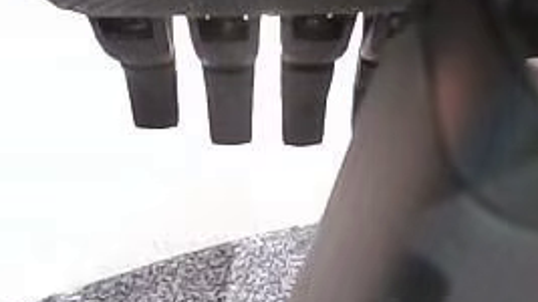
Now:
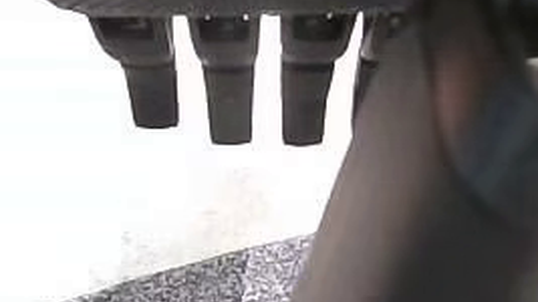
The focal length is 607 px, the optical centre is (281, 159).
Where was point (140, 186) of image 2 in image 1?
[65, 197]
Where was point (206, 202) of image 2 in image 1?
[135, 210]
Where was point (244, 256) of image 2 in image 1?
[175, 264]
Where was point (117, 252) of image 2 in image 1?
[42, 266]
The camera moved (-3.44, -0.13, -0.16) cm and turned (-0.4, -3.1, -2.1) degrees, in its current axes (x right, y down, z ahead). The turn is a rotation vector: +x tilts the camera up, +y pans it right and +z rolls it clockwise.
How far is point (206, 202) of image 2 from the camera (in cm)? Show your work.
In image 1: (135, 210)
Lens distortion: small
Without the rotation = (135, 210) rotated by (0.4, 3.1, 2.1) degrees = (168, 200)
Shift in x = 168 − 206 = -38 px
Pixels from centre = 168 − 281 = -113 px
Depth = (focal length × move right − pixels from centre × move ahead) ÷ shift = (607 × (-3.44) − (-113) × (-0.16)) ÷ (-38) = (-2088.08 − 18.08) ÷ (-38) = -2106.16 ÷ (-38) = 55.4 cm
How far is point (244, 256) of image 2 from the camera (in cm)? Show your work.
In image 1: (175, 264)
Lens distortion: small
Without the rotation = (175, 264) rotated by (0.4, 3.1, 2.1) degrees = (205, 255)
Shift in x = 205 − 244 = -39 px
Pixels from centre = 205 − 281 = -76 px
Depth = (focal length × move right − pixels from centre × move ahead) ÷ shift = (607 × (-3.44) − (-76) × (-0.16)) ÷ (-39) = (-2088.08 − 12.16) ÷ (-39) = -2100.24 ÷ (-39) = 53.9 cm
